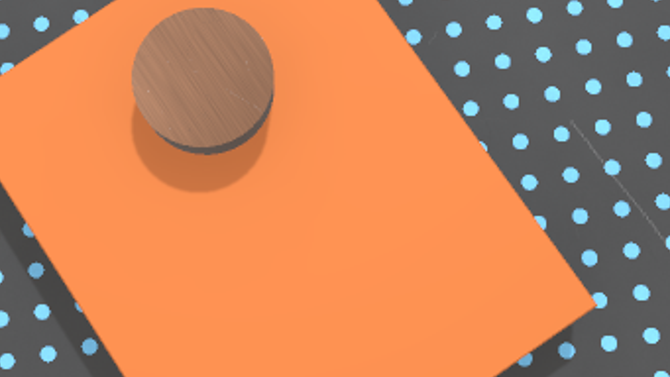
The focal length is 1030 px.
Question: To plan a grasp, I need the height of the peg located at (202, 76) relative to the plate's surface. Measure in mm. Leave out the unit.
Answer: 16

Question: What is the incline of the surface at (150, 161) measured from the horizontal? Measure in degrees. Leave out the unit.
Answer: 0

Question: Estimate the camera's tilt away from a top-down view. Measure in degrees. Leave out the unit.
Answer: 6

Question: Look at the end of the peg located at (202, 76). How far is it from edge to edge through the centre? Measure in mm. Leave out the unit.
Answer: 38

